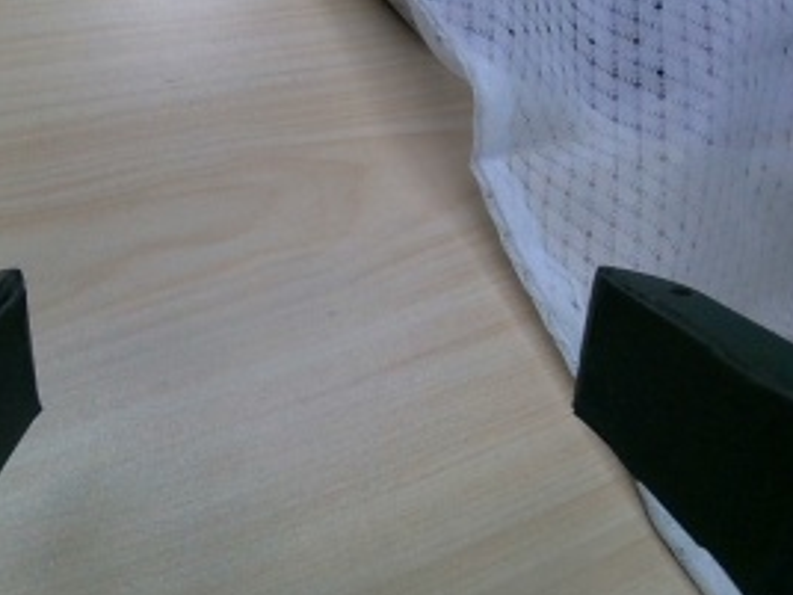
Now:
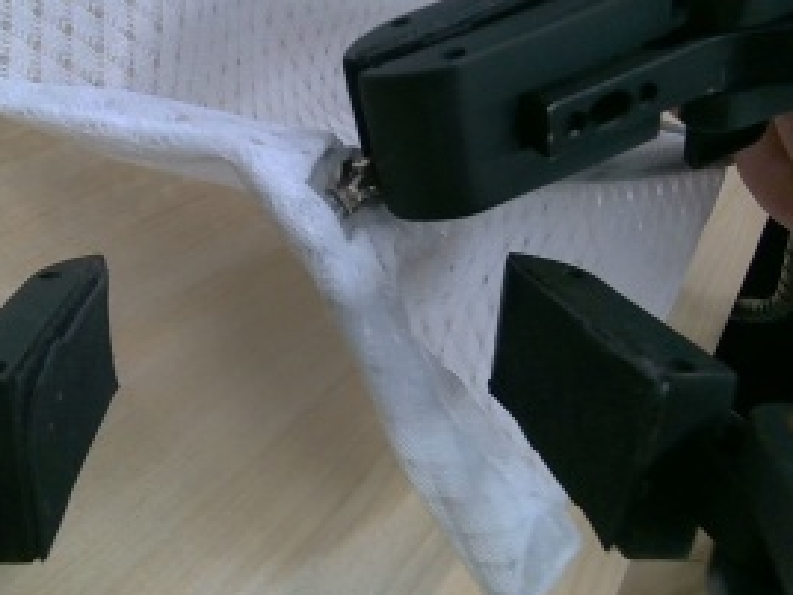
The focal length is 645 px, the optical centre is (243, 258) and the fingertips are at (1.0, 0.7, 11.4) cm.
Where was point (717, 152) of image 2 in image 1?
out of view
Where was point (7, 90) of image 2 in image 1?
[566, 263]
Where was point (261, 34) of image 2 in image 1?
[762, 219]
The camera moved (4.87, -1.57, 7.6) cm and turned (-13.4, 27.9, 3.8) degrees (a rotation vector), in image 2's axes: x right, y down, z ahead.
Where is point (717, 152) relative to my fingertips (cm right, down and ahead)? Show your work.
Same point in image 1: out of view, so can't triangulate
Depth by eye ~ 11.9 cm
Right of the camera ~ 8.9 cm
Down from the camera ~ -2.0 cm
From the fingertips = (right, down, depth) - fingertips = (8.9, -2.0, 11.9) - (1.0, 0.7, 11.4) = (7.9, -2.7, 0.5) cm
Would closing now pinch that exact spot? no
